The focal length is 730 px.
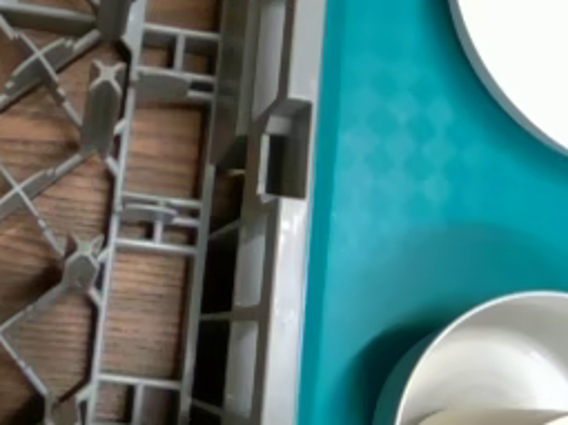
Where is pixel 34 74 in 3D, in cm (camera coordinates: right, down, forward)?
(-9.8, -5.5, 27.4)

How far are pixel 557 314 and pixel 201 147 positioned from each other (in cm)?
15.1

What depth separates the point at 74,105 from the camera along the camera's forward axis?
0.289m

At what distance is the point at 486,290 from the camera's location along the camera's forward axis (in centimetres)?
33.5

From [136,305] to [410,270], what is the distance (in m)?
0.119

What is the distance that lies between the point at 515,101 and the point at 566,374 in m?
0.116

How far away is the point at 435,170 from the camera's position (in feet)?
1.108

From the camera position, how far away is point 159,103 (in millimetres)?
302

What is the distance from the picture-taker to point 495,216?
342 millimetres

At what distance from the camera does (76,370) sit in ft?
0.889

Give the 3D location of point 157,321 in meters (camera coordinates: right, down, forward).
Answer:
(-0.051, 0.044, 0.284)

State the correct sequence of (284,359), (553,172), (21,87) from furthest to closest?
(553,172) → (21,87) → (284,359)

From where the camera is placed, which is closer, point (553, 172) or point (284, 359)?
point (284, 359)

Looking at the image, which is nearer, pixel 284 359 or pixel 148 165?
pixel 284 359

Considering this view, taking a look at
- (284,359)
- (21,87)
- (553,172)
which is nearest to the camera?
(284,359)

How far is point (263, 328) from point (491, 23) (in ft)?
0.681

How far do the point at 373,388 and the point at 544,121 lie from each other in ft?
0.462

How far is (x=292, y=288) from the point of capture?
205 mm

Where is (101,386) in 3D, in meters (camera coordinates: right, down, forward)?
(-0.070, 0.067, 0.269)

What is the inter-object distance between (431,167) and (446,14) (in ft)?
0.241

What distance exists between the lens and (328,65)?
33.0 cm

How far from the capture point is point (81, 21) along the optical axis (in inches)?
11.25

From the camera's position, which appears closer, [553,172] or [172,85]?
[172,85]
